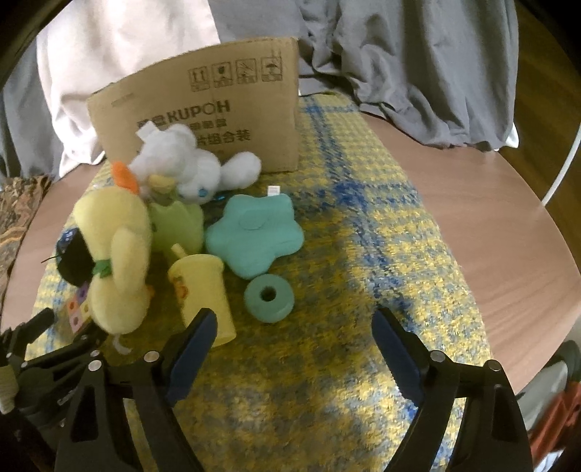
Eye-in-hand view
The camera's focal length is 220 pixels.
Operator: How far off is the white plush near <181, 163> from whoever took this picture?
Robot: About 5.8 inches
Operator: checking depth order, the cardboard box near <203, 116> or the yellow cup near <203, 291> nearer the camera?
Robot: The yellow cup
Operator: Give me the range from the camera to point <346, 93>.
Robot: About 17.2 inches
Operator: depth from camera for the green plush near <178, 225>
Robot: About 5.9 inches
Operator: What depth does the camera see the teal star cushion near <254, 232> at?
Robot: About 6.6 inches
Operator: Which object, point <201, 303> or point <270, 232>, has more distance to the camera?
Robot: Point <270, 232>
